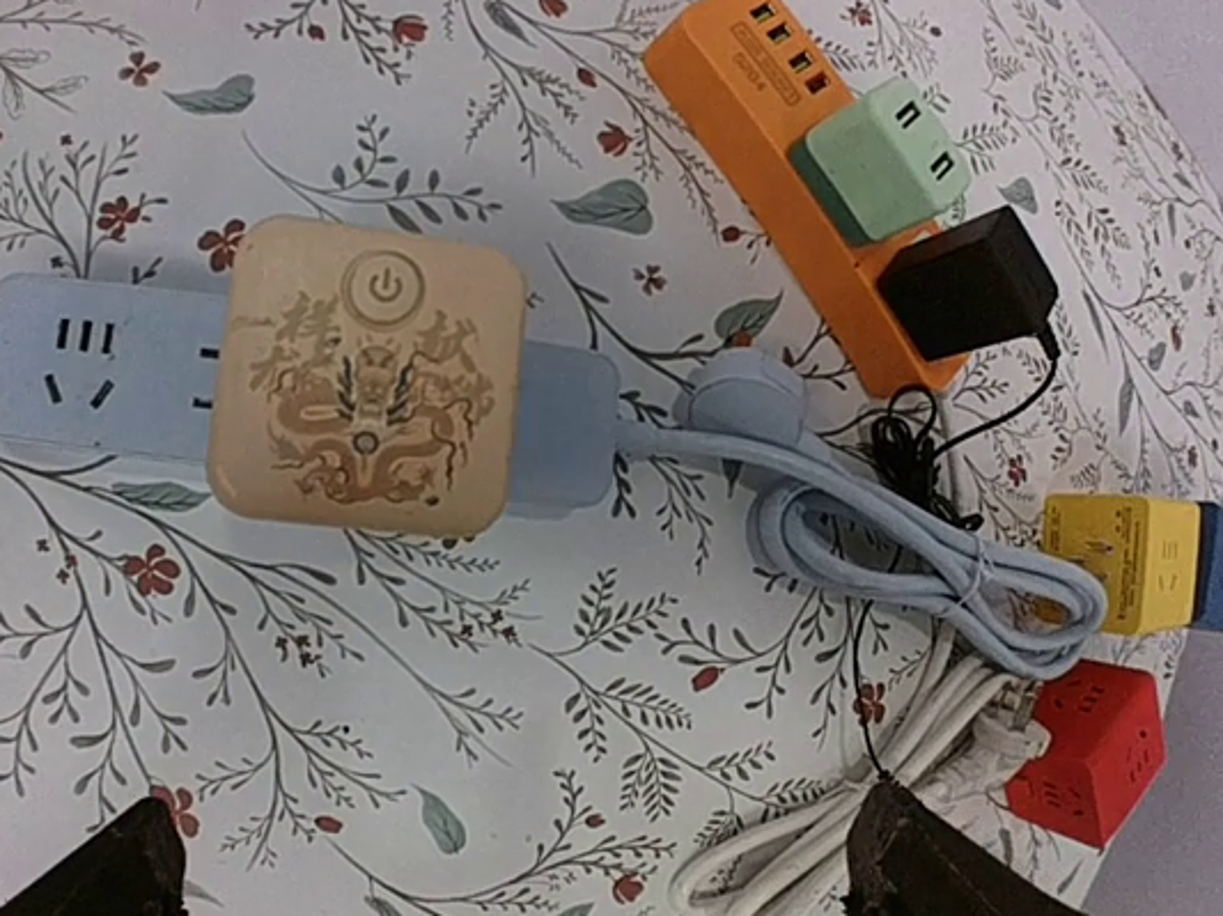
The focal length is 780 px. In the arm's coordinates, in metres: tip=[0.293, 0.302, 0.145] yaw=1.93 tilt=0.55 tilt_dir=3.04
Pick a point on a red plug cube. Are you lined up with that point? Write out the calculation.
Red plug cube: at (1081, 790)
Going straight down, the gripper lands at: (389, 651)
Offset right in the picture ≈ 0.269 m
Offset up in the picture ≈ -0.087 m
Picture right, in the arm's axes = (cos(yaw), sin(yaw)) = (cos(1.93), sin(1.93)) = (-0.352, 0.936)
Picture up, in the arm's axes = (-sin(yaw), cos(yaw)) = (-0.936, -0.352)
Move = offset right · picture right + offset up · picture up = 0.269 · (-0.352, 0.936) + (-0.087) · (-0.936, -0.352) = (-0.013, 0.282) m
Goal = tip + move = (0.293, 0.302) + (-0.013, 0.282) = (0.280, 0.584) m
Length of the move = √((-0.013)² + 0.282²) = 0.282 m
Lined up (within 0.02 m)? 0.282 ≥ 0.02, so no
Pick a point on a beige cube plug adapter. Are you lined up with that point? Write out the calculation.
Beige cube plug adapter: at (372, 345)
Going straight down, the gripper lands at: (389, 651)
Offset right in the picture ≈ -0.012 m
Offset up in the picture ≈ 0.074 m
Picture right, in the arm's axes = (cos(yaw), sin(yaw)) = (cos(1.93), sin(1.93)) = (-0.352, 0.936)
Picture up, in the arm's axes = (-sin(yaw), cos(yaw)) = (-0.936, -0.352)
Move = offset right · picture right + offset up · picture up = -0.012 · (-0.352, 0.936) + 0.074 · (-0.936, -0.352) = (-0.065, -0.037) m
Goal = tip + move = (0.293, 0.302) + (-0.065, -0.037) = (0.228, 0.265) m
Length of the move = √((-0.065)² + (-0.037)²) = 0.075 m
Lined up (within 0.02 m)? 0.075 ≥ 0.02, so no
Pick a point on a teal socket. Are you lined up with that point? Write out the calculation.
Teal socket: at (882, 166)
Going straight down, the gripper lands at: (389, 651)
Offset right in the picture ≈ 0.133 m
Offset up in the picture ≈ 0.137 m
Picture right, in the arm's axes = (cos(yaw), sin(yaw)) = (cos(1.93), sin(1.93)) = (-0.352, 0.936)
Picture up, in the arm's axes = (-sin(yaw), cos(yaw)) = (-0.936, -0.352)
Move = offset right · picture right + offset up · picture up = 0.133 · (-0.352, 0.936) + 0.137 · (-0.936, -0.352) = (-0.175, 0.076) m
Goal = tip + move = (0.293, 0.302) + (-0.175, 0.076) = (0.118, 0.378) m
Length of the move = √((-0.175)² + 0.076²) = 0.191 m
Lined up (within 0.02 m)? 0.191 ≥ 0.02, so no
